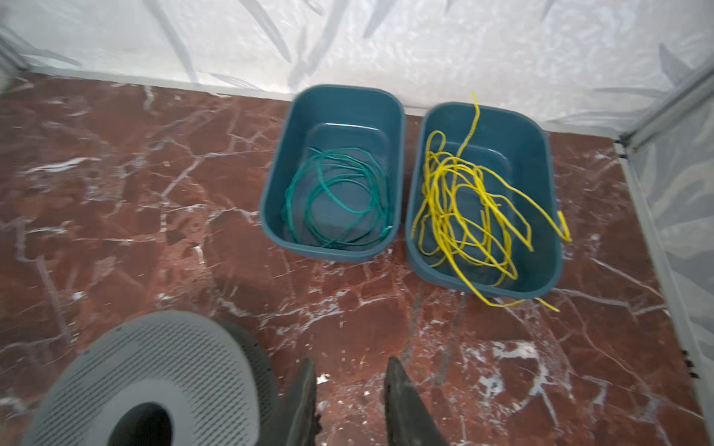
If the robot picked up the perforated grey disc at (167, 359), it would carry it to the smaller blue bin at (338, 116) by moving it to the right in the frame.
Considering only the image's vertical axis, the way the perforated grey disc lies from the smaller blue bin at (338, 116) is down.
